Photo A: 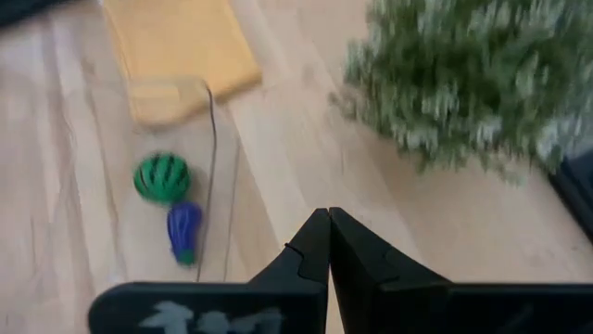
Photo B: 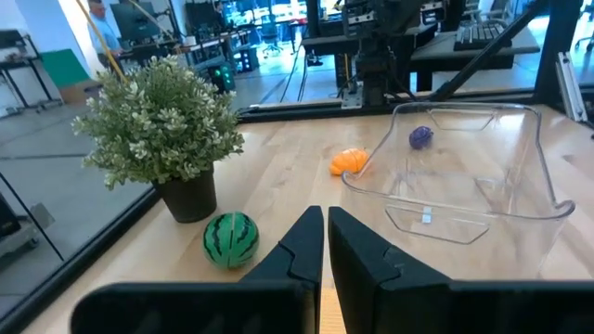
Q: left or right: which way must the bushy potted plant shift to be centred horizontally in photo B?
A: right
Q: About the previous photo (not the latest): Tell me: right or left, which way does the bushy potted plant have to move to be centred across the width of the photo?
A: left
